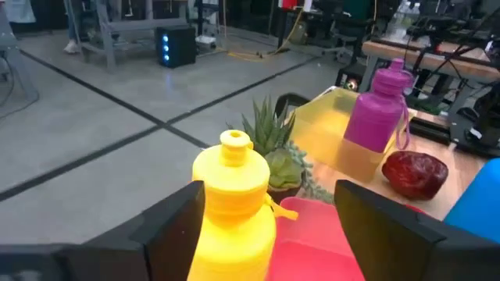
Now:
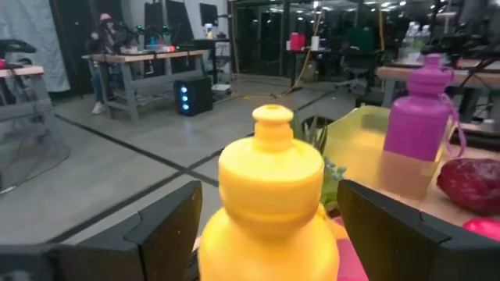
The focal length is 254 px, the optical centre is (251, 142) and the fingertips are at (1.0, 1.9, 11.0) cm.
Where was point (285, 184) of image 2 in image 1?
[239, 193]
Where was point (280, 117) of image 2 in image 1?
[240, 143]
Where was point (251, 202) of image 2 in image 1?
[216, 202]
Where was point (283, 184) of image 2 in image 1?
[237, 193]
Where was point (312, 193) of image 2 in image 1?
[259, 197]
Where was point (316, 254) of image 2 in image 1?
[258, 235]
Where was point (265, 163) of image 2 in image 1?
[226, 174]
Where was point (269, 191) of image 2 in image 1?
[228, 196]
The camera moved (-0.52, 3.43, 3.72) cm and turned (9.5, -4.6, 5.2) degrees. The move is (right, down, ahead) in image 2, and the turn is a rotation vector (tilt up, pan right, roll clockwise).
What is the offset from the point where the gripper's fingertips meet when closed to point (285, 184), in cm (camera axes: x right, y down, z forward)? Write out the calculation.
Match in image 1: (239, 193)
Lens distortion: small
With the camera's turn undone = (239, 193) rotated by (-9.5, 4.6, -5.2) degrees = (266, 239)
Parallax in y = 239 - 184 = 55 px
Pixels from centre = 239 - 142 = 97 px
Depth = (focal length × move down - pixels from centre × move ahead) / parallax = (254 × 3.43 - 97 × 3.72) / 55 = (871.22 - 360.84) / 55 = 510.38 / 55 = 9.3 cm
Right of the camera = (x - centre x) × depth / focal length = (285 - 251) × 9.3 / 254 = 1.2 cm
Down from the camera = (y - centre y) × depth / focal length = (184 - 142) × 9.3 / 254 = 1.5 cm
Offset = (right, down, depth) - fingertips = (1.2, 1.5, 9.3) - (1.0, 1.9, 11.0) = (0.2, -0.4, -1.7) cm
Between the fingers? yes
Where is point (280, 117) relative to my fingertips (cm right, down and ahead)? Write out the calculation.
Match in image 1: (240, 143)
Lens distortion: small
With the camera's turn undone = (240, 143) rotated by (-9.5, 4.6, -5.2) degrees = (262, 186)
Parallax in y = 186 - 117 = 69 px
Pixels from centre = 186 - 142 = 44 px
Depth = (focal length × move down - pixels from centre × move ahead) / parallax = (254 × 3.43 - 44 × 3.72) / 69 = (871.22 - 163.68) / 69 = 707.54 / 69 = 10.3 cm
Right of the camera = (x - centre x) × depth / focal length = (280 - 251) × 10.3 / 254 = 1.2 cm
Down from the camera = (y - centre y) × depth / focal length = (117 - 142) × 10.3 / 254 = -1.0 cm
Offset = (right, down, depth) - fingertips = (1.2, -1.0, 10.3) - (1.0, 1.9, 11.0) = (0.2, -2.9, -0.7) cm
Between the fingers? no
